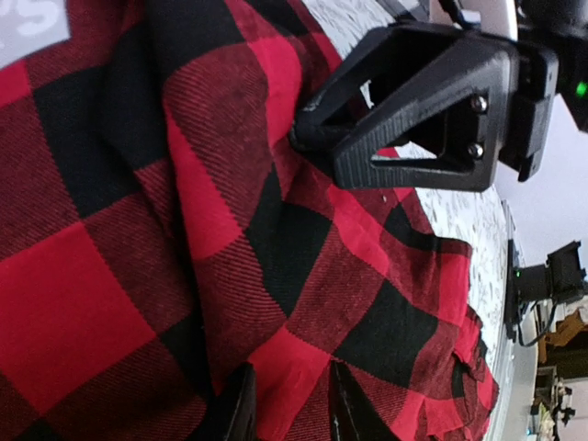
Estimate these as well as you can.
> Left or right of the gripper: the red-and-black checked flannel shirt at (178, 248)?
Left.
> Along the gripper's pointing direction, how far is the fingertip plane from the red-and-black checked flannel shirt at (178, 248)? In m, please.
0.013m.
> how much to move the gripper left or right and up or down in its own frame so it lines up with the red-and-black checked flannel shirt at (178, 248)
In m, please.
0.034m to the left, then 0.041m up.
